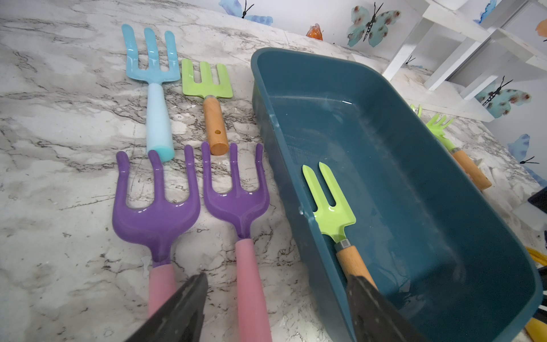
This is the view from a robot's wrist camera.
Which one is more in the foreground, the green hand rake at pixel x=326, y=206 or the spot at x=365, y=89? -> The green hand rake at pixel x=326, y=206.
Looking at this photo, what's the depth of the teal storage box at pixel x=399, y=177 in inches? -> 11.9 inches.
When you look at this picture and think about how far things are from the camera, which would you say is nearer, the spot at x=225, y=251 or the spot at x=395, y=78? -> The spot at x=225, y=251.
What's the depth to the spot at x=493, y=277 in inches? -> 8.4 inches.
Does the spot at x=201, y=219 lie farther from the camera than the spot at x=402, y=264? (Y/N) -> N.
What's the camera's distance to the spot at x=123, y=174 in inches? -> 7.4 inches.
how far is the green hand rake at pixel x=326, y=206 from the teal storage box at pixel x=399, y=177 in real life
(Unit: inches) -> 6.2 inches.
Work out how far the spot at x=225, y=251 is from the spot at x=395, y=78. (Unit: inches) -> 21.9 inches.
